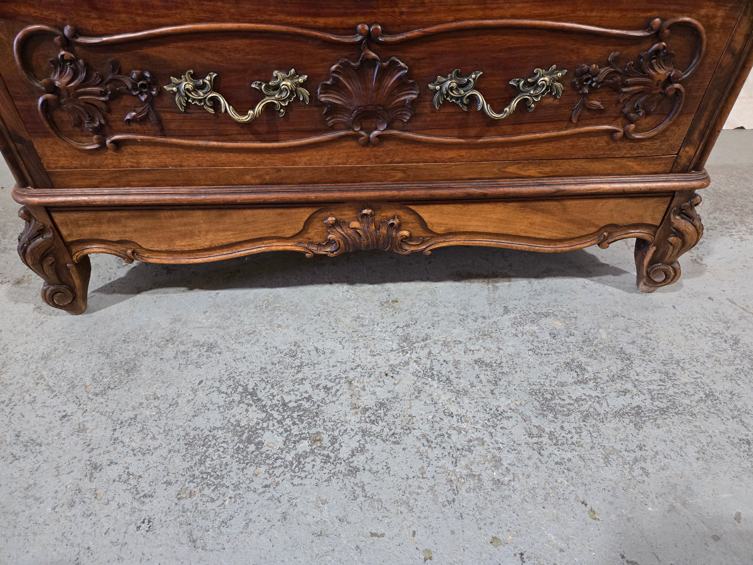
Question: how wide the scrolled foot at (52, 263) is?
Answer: 8cm

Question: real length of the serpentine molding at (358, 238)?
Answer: 89cm

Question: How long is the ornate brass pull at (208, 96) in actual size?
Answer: 18cm

